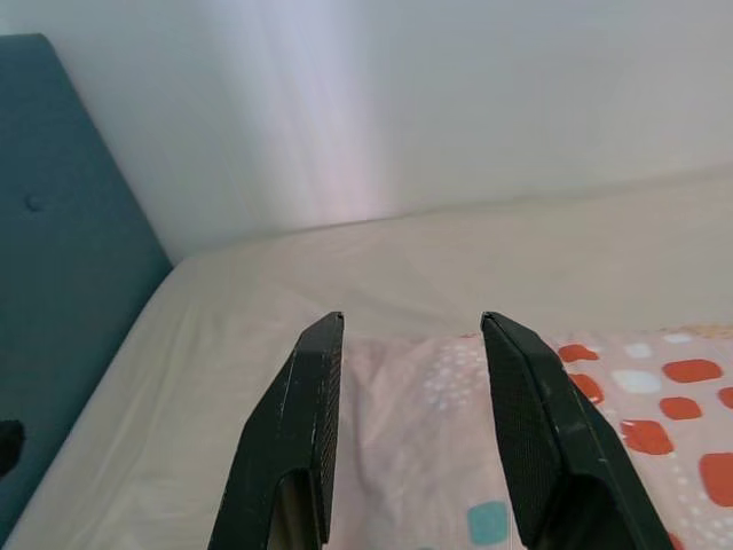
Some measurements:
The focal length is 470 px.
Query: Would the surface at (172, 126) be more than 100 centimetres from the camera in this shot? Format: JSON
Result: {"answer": false}
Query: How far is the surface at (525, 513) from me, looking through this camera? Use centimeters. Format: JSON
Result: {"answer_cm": 7.9}
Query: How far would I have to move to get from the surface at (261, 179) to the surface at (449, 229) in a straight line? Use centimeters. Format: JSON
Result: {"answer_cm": 36.5}
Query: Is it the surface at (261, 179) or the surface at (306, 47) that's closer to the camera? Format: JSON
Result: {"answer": "surface at (306, 47)"}
